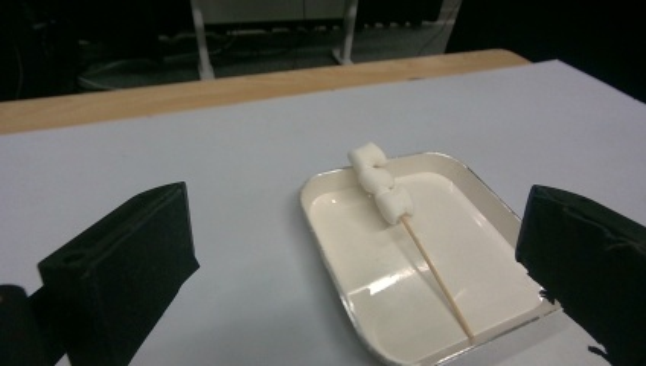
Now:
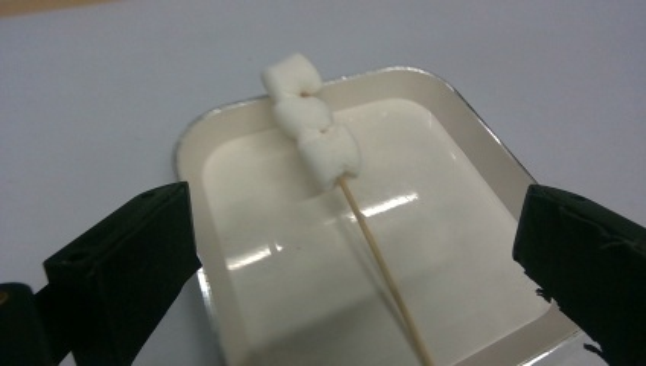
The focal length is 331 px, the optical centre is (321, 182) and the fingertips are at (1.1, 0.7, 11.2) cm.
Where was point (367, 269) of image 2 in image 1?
[422, 274]
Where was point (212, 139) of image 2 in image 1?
[315, 193]
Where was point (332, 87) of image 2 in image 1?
[391, 163]
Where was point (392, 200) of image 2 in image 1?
[433, 233]
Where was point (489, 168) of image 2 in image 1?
[494, 216]
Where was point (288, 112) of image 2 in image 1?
[369, 176]
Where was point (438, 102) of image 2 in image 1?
[456, 175]
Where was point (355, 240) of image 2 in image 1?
[413, 256]
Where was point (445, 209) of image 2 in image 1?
[468, 240]
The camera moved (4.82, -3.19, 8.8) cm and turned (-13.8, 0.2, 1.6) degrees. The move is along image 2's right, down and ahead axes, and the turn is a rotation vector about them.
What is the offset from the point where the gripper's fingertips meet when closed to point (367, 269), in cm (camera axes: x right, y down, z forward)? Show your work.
In image 1: (422, 274)
Lens distortion: small
Without the rotation = (422, 274) rotated by (13.8, -0.2, -1.6) degrees = (419, 189)
Shift in y = 189 - 269 = -80 px
Pixels from centre = 189 - 182 = 7 px
Depth = (focal length · move down - pixels from centre · move ahead) / shift = (331 · (-3.19) - 7 · 8.8) / (-80) = (-1055.89 - 61.6) / (-80) = -1117.49 / (-80) = 14.0 cm
Right of the camera = (x - centre x) · depth / focal length = (367 - 321) · 14.0 / 331 = 1.9 cm
Down from the camera = (y - centre y) · depth / focal length = (269 - 182) · 14.0 / 331 = 3.7 cm
From the fingertips = (right, down, depth) - fingertips = (1.9, 3.7, 14.0) - (1.1, 0.7, 11.2) = (0.8, 3.0, 2.8) cm
If I closed now, would that point be between the fingertips? no
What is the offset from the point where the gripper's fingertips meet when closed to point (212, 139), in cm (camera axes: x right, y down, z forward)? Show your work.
In image 1: (315, 193)
Lens distortion: small
Without the rotation = (315, 193) rotated by (13.8, -0.2, -1.6) degrees = (313, 112)
Shift in x = 313 - 212 = 101 px
Pixels from centre = 313 - 321 = -8 px
Depth = (focal length · move right - pixels from centre · move ahead) / shift = (331 · 4.82 - (-8) · 8.8) / 101 = (1595.42 - (-70.4)) / 101 = 1665.82 / 101 = 16.5 cm
Right of the camera = (x - centre x) · depth / focal length = (212 - 321) · 16.5 / 331 = -5.4 cm
Down from the camera = (y - centre y) · depth / focal length = (139 - 182) · 16.5 / 331 = -2.1 cm
From the fingertips = (right, down, depth) - fingertips = (-5.4, -2.1, 16.5) - (1.1, 0.7, 11.2) = (-6.5, -2.8, 5.3) cm
If I closed now, would that point be between the fingertips? no
